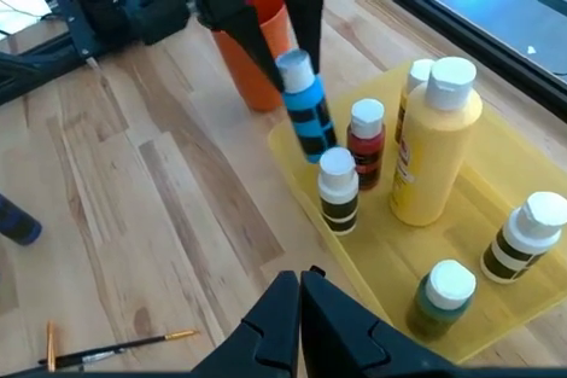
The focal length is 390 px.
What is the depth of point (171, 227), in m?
0.424
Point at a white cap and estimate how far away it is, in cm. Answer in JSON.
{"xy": [452, 73], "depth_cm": 24.4}
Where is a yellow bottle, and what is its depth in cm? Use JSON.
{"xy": [444, 108], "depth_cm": 25.6}
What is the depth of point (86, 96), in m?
0.568
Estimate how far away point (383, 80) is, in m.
0.390
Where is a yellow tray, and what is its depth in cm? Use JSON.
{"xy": [387, 253], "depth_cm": 36.6}
